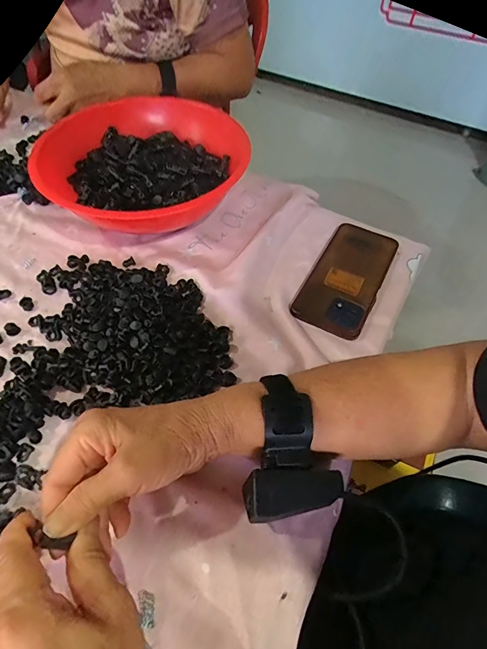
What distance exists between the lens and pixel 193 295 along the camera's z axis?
397 millimetres

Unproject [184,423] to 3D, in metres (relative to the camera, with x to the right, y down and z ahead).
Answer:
(-0.040, 0.068, 0.252)

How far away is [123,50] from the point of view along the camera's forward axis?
0.588 metres

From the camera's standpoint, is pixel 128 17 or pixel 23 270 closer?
pixel 23 270

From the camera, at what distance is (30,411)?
1.030ft

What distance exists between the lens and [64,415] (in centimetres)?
32.5

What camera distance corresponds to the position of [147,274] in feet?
1.360

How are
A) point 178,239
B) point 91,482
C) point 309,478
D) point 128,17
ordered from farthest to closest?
point 128,17, point 178,239, point 309,478, point 91,482

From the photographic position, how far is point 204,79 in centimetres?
63.9

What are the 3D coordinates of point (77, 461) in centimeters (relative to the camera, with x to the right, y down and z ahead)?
(-10.8, 9.0, 24.1)

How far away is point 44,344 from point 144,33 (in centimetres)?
51.5

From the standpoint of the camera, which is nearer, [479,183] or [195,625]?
[195,625]

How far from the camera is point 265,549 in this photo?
0.271 metres

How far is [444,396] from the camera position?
0.273m

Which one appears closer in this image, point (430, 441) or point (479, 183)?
point (430, 441)

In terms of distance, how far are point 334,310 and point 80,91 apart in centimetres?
50.1

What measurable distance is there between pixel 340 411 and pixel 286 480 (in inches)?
2.50

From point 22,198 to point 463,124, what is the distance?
203.6 centimetres

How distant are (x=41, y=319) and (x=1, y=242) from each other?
0.471ft

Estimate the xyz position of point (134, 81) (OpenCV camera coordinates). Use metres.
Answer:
(-0.171, -0.380, 0.578)

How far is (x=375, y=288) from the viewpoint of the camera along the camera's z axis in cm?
41.1

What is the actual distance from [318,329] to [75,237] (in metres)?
0.312

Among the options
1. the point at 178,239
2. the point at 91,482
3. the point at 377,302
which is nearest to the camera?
the point at 91,482
